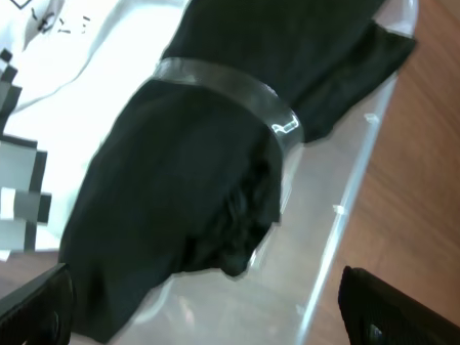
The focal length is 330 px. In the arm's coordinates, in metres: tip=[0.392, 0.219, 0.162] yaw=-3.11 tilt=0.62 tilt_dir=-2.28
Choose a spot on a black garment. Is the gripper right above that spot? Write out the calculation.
Black garment: at (175, 212)
Going straight down, the gripper lands at: (174, 251)
Error right in the picture ≈ 0.000 m
Error up in the picture ≈ 0.015 m
Picture right, in the arm's axes = (cos(yaw), sin(yaw)) = (cos(-3.11), sin(-3.11)) = (-1.000, -0.032)
Picture up, in the arm's axes = (-sin(yaw), cos(yaw)) = (0.032, -1.000)
Move = error right * picture right + error up * picture up = 0.000 * (-1.000, -0.032) + 0.015 * (0.032, -1.000) = (0.000, -0.015) m
New position = tip + move = (0.392, 0.219) + (0.000, -0.015) = (0.392, 0.204) m
Length of the move = sqrt(0.000^2 + (-0.015)^2) = 0.015 m
Lined up (within 0.02 m)? 0.015 < 0.02, so yes
